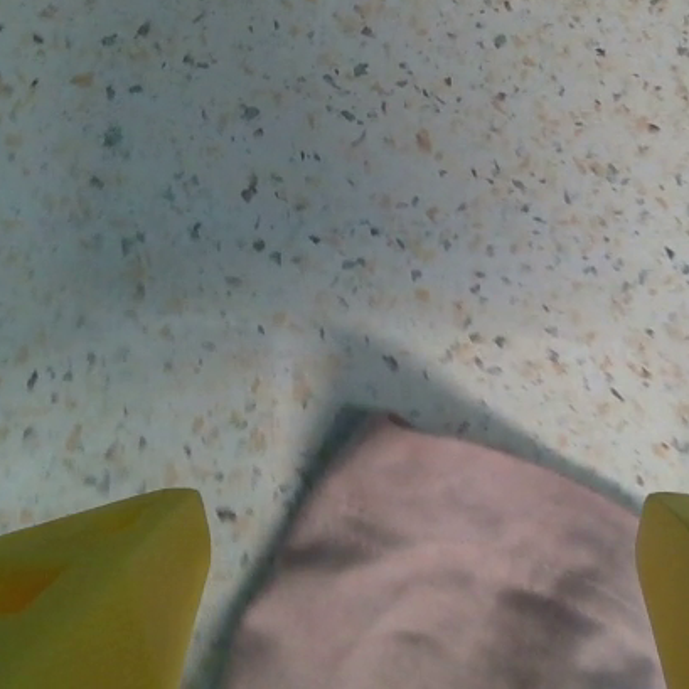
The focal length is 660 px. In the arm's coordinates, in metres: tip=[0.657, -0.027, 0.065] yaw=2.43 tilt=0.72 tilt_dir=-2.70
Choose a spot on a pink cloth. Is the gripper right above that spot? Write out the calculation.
Pink cloth: at (443, 563)
Spot straight below the gripper: (351, 486)
Gap right in the picture ~ 0.021 m
Gap up in the picture ~ -0.016 m
Picture right, in the arm's axes = (cos(yaw), sin(yaw)) = (cos(2.43), sin(2.43)) = (-0.757, 0.653)
Picture up, in the arm's axes = (-sin(yaw), cos(yaw)) = (-0.653, -0.757)
Move = gap right * picture right + gap up * picture up = 0.021 * (-0.757, 0.653) + (-0.016) * (-0.653, -0.757) = (-0.005, 0.026) m
Goal = tip + move = (0.657, -0.027) + (-0.005, 0.026) = (0.652, -0.001) m
Length of the move = sqrt((-0.005)**2 + 0.026**2) = 0.026 m
Lined up (within 0.02 m)? 0.026 >= 0.02, so no
